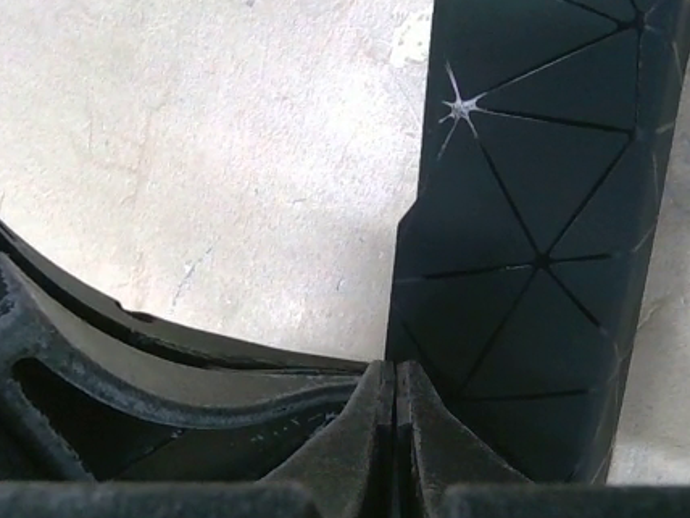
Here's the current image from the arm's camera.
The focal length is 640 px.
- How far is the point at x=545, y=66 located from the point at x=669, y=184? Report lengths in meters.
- Approximately 0.047m
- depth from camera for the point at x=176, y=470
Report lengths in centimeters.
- Approximately 11.8cm
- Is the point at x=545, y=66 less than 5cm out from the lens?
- Nope
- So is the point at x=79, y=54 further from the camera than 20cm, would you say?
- Yep
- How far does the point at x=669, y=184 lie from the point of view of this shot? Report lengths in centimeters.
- Approximately 14.5cm
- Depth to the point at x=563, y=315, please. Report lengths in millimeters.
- Approximately 130mm
